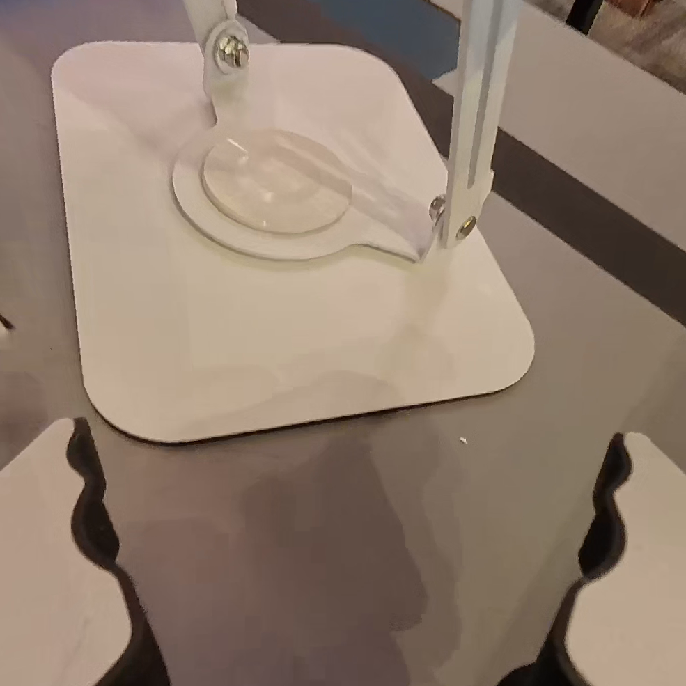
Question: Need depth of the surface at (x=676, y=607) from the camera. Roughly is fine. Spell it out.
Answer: seven centimetres

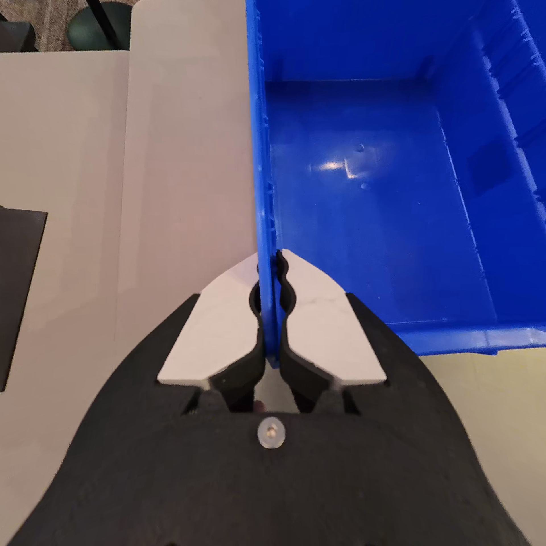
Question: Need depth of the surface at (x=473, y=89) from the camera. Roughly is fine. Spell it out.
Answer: twenty-one centimetres

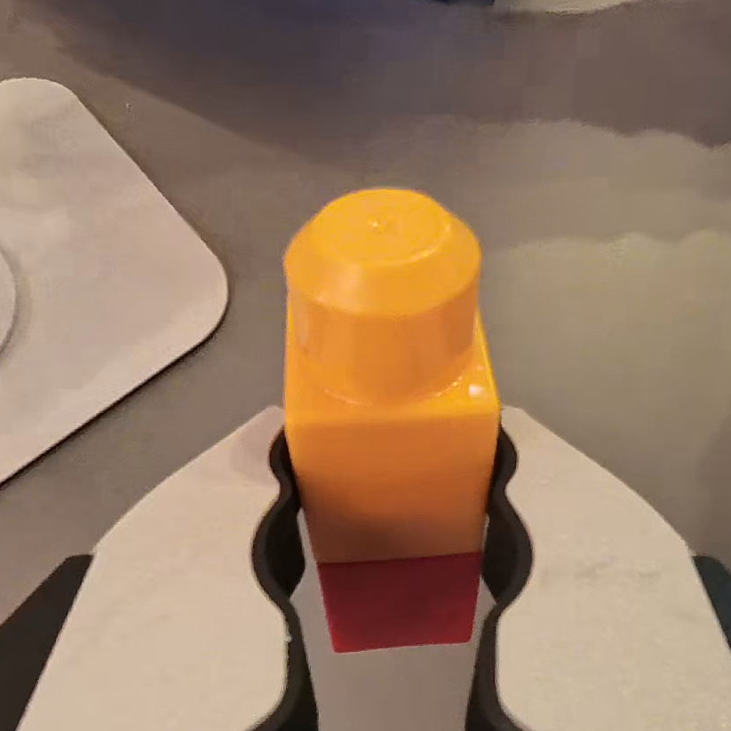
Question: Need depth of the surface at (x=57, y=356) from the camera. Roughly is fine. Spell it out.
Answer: thirty-one centimetres

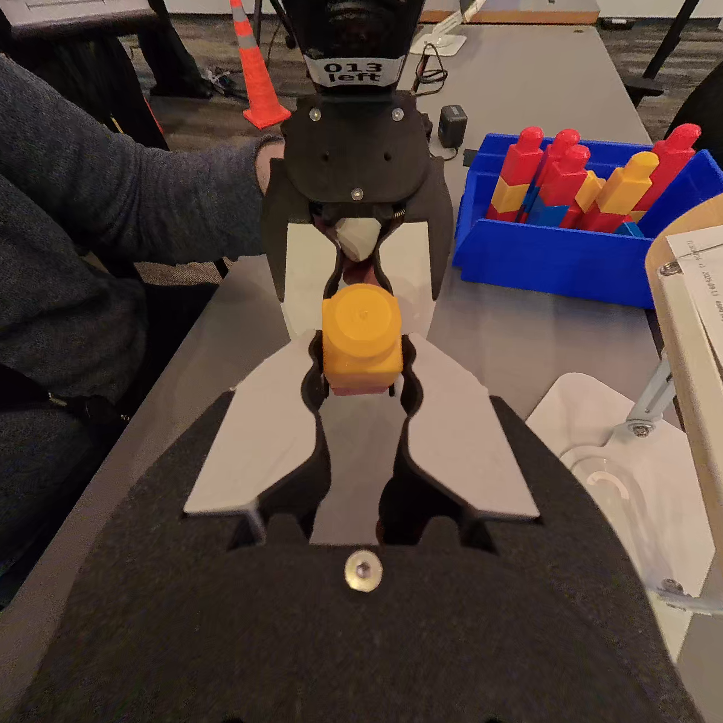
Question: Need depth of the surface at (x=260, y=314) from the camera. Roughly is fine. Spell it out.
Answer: forty-one centimetres

